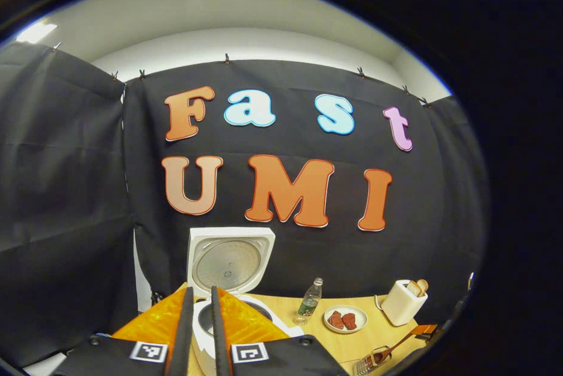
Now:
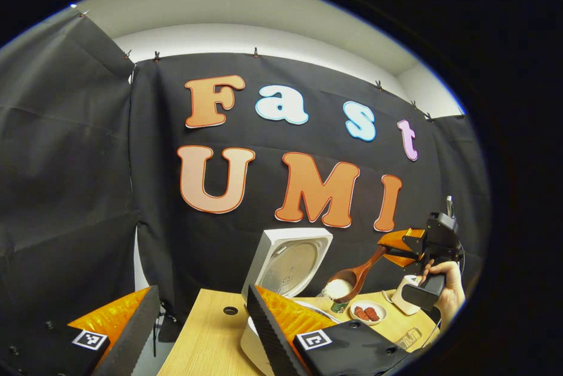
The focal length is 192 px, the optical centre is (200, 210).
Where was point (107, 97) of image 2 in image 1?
[99, 121]
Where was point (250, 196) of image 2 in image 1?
[223, 199]
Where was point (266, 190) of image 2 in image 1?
[237, 193]
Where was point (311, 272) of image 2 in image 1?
[259, 268]
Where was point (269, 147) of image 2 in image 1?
[238, 152]
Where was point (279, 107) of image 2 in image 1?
[247, 112]
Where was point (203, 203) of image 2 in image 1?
[184, 207]
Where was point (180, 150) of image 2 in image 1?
[163, 161]
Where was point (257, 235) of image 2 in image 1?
hidden
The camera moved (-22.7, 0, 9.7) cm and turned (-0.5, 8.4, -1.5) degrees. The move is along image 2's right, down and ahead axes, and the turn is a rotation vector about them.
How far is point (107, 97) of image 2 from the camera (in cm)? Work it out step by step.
Match in image 1: (99, 121)
Lens distortion: too large to triangulate
Depth ≈ 61.9 cm
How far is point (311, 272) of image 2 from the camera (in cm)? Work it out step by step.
Match in image 1: (259, 268)
Lens distortion: too large to triangulate
Depth ≈ 45.6 cm
